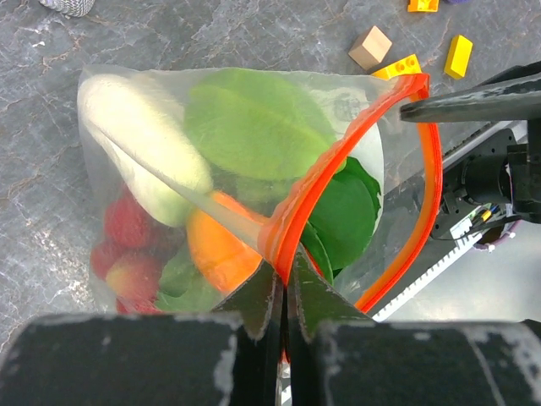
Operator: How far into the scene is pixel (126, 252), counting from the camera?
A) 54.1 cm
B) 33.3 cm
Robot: B) 33.3 cm
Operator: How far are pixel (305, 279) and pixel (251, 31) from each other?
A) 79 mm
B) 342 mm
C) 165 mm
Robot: B) 342 mm
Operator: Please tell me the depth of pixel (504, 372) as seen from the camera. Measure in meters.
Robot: 0.029 m
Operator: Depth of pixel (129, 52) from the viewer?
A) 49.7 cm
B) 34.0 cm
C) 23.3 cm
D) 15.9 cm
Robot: B) 34.0 cm
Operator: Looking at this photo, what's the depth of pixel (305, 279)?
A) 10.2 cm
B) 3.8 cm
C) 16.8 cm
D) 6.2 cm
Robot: A) 10.2 cm
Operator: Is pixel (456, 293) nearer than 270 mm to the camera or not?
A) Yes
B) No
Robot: B) No
